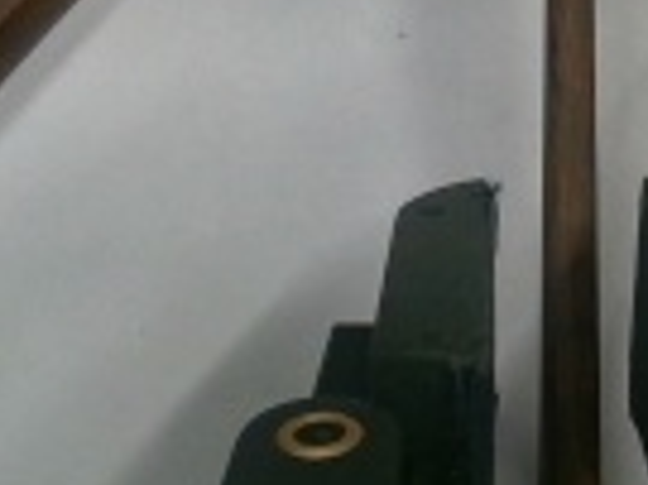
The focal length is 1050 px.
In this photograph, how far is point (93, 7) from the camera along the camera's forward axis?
0.146 metres

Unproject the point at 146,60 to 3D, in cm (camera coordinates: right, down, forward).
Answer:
(-2.3, -2.4, 14.2)

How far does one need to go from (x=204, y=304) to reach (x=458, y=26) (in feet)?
0.170

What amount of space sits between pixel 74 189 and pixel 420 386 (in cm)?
7.4

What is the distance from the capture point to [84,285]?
130mm

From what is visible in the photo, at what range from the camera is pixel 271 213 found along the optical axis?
13.3cm

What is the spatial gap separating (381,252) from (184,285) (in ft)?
0.079

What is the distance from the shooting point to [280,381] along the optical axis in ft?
0.407

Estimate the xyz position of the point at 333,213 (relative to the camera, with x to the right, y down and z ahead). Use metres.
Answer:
(0.002, -0.004, 0.132)

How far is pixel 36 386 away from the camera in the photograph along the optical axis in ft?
0.410

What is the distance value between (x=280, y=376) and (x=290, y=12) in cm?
5.2

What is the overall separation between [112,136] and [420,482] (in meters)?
0.079

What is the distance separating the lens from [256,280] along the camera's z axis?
0.424 ft

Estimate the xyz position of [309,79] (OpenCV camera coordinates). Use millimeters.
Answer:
(-2, -22, 140)

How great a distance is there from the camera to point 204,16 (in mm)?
145

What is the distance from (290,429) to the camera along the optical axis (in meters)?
0.071

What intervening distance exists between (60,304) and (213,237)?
0.064ft

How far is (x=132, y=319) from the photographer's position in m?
0.128
